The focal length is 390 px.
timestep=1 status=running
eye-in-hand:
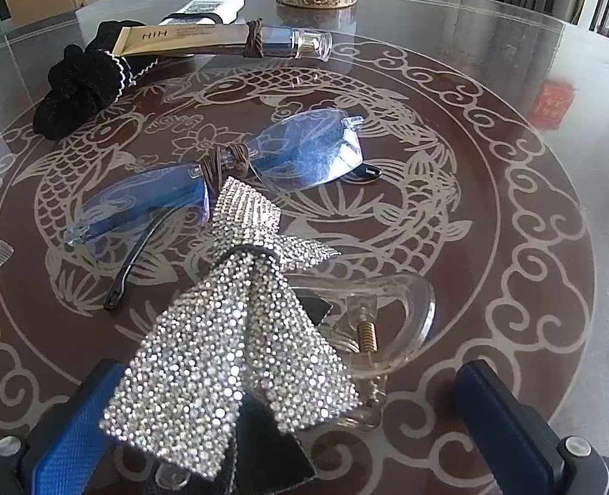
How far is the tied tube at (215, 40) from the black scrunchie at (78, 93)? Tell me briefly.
It comes to 0.090 m.
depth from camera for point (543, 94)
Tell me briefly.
The camera is 0.238 m from point (543, 94).
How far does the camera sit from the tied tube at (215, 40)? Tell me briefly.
Looks like 0.204 m.
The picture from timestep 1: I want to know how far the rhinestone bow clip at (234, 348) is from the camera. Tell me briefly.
It's 0.074 m away.
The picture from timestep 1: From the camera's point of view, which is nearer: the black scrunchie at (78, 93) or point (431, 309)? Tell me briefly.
Going with point (431, 309).
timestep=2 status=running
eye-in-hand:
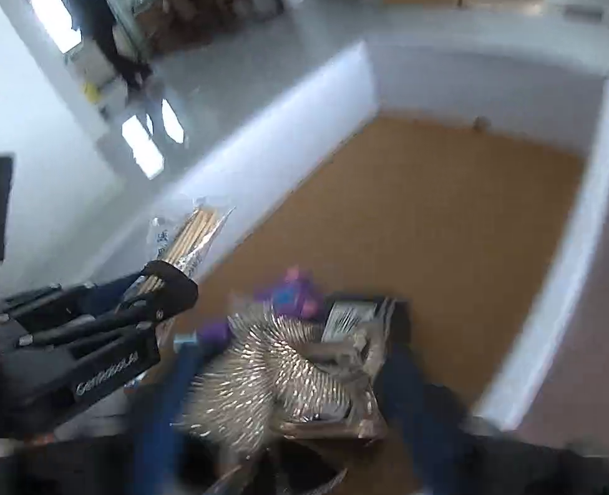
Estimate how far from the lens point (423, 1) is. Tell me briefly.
2.345 m from the camera.
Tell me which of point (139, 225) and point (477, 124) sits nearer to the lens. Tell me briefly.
It looks like point (139, 225) is nearer.
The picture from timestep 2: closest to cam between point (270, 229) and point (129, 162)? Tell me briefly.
The closer one is point (270, 229).
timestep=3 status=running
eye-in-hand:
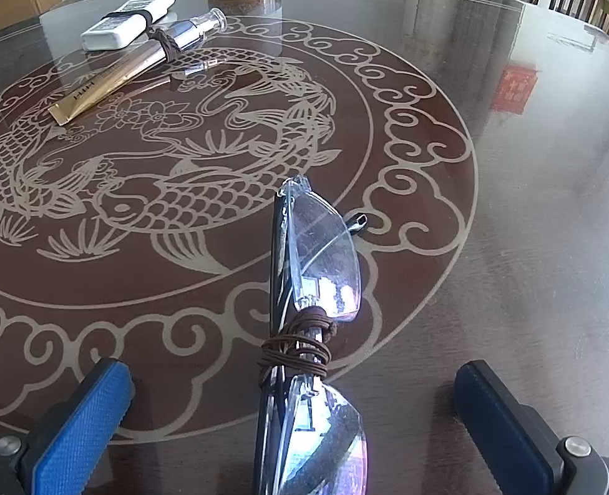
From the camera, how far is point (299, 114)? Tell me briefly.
Looks like 0.199 m.
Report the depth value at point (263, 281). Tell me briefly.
It's about 0.137 m away.
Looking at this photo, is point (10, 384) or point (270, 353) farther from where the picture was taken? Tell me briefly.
Point (10, 384), by depth.
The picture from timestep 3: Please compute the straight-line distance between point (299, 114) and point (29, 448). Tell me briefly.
Looks like 0.190 m.
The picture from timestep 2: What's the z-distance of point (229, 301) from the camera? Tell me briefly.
Around 0.358 m.
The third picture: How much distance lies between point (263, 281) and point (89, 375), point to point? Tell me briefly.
Approximately 0.069 m.
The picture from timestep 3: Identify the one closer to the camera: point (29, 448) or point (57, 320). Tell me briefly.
That would be point (29, 448).
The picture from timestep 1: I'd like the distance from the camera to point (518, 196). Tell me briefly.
Close to 0.168 m.
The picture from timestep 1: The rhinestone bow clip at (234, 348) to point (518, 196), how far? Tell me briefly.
It comes to 0.159 m.
